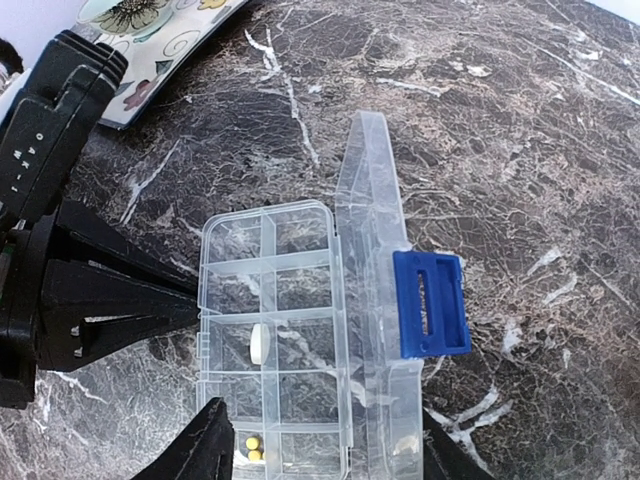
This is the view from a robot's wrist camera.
Find the left/right offset of the blue latch relative to the tips of the gripper. In centimeters, please. Roughly is fine. Don't use digits.

three centimetres right

In this wrist-cam shot, is the small yellow pill located at x=252, y=442 on the left or the right side of the fingers?

left

what's the forward distance to the small yellow pill located at x=252, y=442 from the fingertips along the gripper's axis
In centimeters, please. Roughly is fine. Don't use digits.

two centimetres

Up or down, and how much, to bring the fingers in line with the blue latch in the wrist camera picture, in centimeters? Roughly is fine. Don't use digits.

four centimetres up

